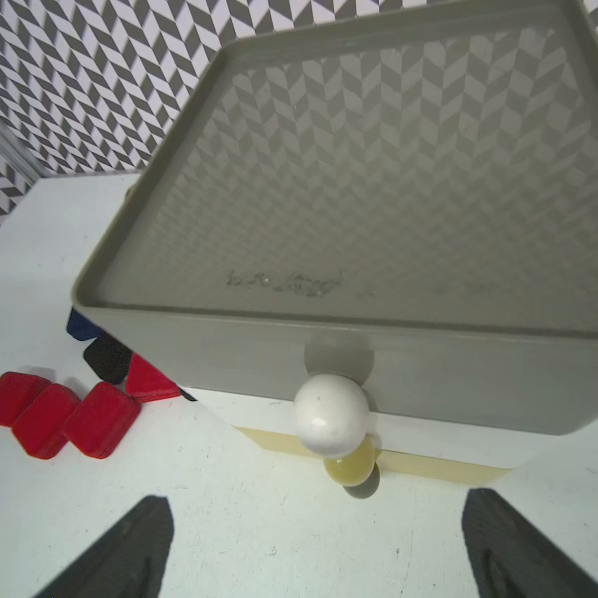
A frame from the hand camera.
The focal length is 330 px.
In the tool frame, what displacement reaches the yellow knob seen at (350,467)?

2.2 cm right, 6.0 cm down, 6.3 cm forward

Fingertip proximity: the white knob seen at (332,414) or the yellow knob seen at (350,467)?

The white knob

